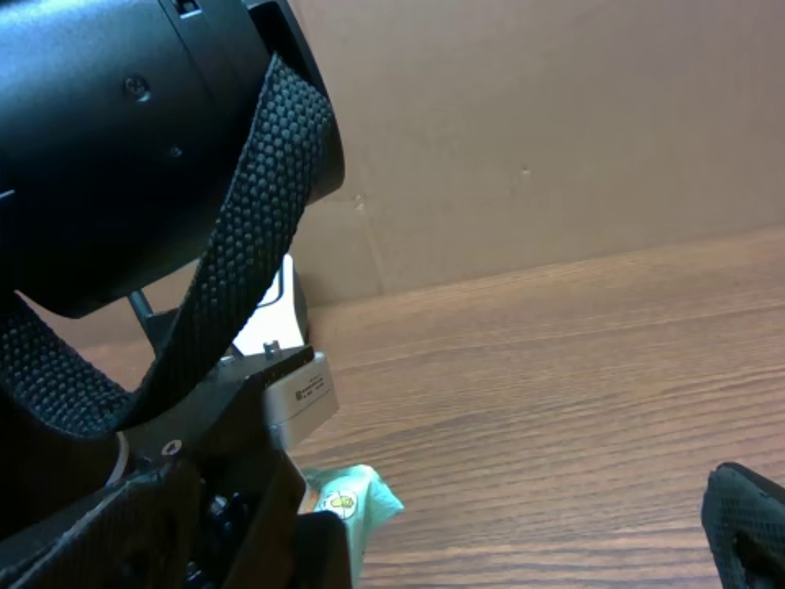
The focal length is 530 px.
Q1. Which side of the fingers is the teal packet seen at x=347, y=491 on, and how far over?
A1. 38 millimetres left

Q2. Looking down the gripper's axis, how far ahead of the tips is the teal packet seen at x=347, y=491?
A2. 70 millimetres

